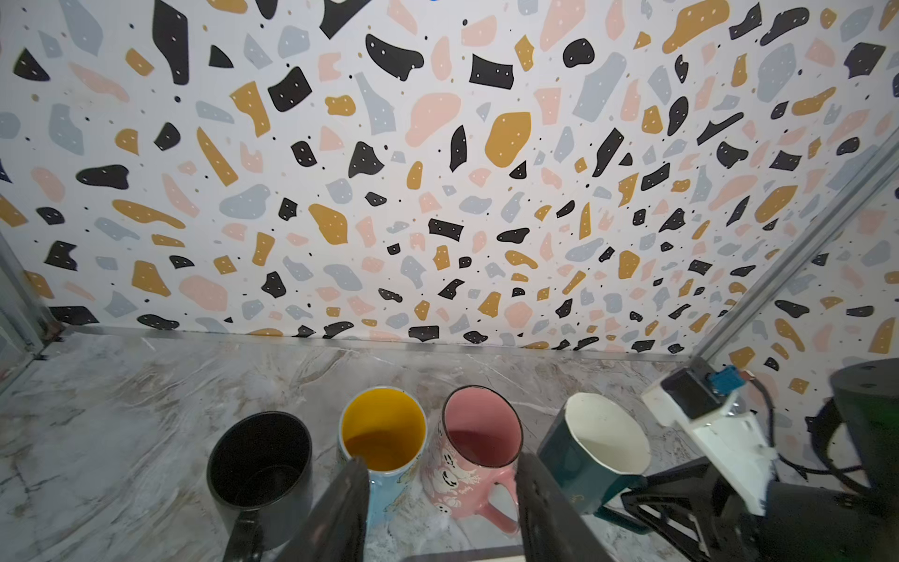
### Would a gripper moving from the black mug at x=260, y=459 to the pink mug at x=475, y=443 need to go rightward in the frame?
Yes

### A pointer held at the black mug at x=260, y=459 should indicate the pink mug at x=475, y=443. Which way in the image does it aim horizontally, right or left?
Right

